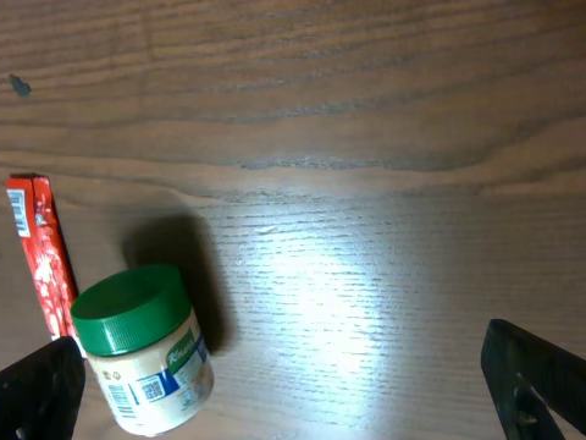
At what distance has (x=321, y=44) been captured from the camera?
0.629ft

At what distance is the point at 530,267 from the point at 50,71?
290 millimetres

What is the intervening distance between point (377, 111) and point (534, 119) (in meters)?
0.070

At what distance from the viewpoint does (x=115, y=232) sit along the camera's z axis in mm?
259

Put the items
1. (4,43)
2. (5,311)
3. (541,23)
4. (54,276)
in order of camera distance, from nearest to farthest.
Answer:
(541,23) < (4,43) < (54,276) < (5,311)

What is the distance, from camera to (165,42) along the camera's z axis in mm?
206

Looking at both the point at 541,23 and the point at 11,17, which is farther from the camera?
the point at 11,17

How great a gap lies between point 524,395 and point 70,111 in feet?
0.846

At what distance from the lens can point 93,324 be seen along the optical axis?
20.2 cm

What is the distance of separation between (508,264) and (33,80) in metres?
0.292

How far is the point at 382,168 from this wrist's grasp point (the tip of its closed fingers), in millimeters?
138

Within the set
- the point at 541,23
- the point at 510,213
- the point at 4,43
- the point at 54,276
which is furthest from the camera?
the point at 54,276

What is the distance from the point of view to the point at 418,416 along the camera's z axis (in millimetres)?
261

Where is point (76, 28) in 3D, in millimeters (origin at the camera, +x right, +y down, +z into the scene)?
(-121, -107, 214)

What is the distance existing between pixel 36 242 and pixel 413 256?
0.251 meters

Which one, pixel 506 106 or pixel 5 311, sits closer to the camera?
pixel 506 106

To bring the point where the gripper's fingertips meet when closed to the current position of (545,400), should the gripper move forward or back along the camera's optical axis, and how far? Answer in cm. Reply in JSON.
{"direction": "back", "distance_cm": 1.8}

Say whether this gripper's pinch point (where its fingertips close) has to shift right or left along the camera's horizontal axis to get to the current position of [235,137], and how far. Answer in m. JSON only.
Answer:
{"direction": "left", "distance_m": 0.027}

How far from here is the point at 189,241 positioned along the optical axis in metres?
0.249

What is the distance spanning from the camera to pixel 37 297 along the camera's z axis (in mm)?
299

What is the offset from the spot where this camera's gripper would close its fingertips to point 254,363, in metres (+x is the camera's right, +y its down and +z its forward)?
(-0.022, 0.065, 0.180)

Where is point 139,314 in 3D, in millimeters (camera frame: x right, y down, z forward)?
(-81, 50, 206)

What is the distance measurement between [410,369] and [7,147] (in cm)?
29.9

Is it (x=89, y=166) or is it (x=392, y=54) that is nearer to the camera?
(x=392, y=54)

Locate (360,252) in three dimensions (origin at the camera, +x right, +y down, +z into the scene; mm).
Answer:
(38, 18, 227)

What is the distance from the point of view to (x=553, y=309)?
21.6 cm

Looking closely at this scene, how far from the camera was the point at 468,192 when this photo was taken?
20.3cm
